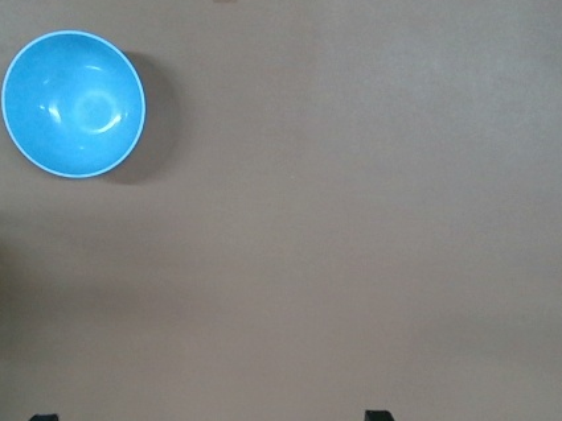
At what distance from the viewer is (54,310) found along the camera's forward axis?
0.55 meters

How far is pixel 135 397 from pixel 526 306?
0.46 metres

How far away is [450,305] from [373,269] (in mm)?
97

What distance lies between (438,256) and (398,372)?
14.1cm

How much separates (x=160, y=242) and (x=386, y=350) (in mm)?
281

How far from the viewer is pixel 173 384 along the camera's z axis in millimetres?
574

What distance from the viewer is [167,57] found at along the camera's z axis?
20.47 inches

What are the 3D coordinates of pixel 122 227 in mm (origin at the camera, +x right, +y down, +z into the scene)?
(-172, 19, 543)

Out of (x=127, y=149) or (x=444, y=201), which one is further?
(x=444, y=201)

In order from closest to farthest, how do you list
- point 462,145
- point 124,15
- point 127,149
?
point 127,149, point 124,15, point 462,145

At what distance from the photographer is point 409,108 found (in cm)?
54.2

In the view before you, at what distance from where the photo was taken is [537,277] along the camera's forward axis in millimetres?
579

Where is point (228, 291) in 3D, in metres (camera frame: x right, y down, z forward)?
(-0.059, 0.089, 0.561)

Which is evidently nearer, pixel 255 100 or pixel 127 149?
pixel 127 149

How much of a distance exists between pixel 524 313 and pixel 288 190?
299 mm

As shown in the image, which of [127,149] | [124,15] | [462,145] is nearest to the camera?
[127,149]

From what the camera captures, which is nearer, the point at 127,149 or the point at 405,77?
the point at 127,149

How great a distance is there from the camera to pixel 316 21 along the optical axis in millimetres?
523

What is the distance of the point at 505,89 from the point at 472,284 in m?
0.21

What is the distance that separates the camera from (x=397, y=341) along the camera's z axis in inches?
22.89

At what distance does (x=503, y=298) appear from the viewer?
1.906 ft

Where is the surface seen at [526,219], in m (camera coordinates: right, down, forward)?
(0.264, 0.010, 0.568)

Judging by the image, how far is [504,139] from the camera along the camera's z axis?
553 mm
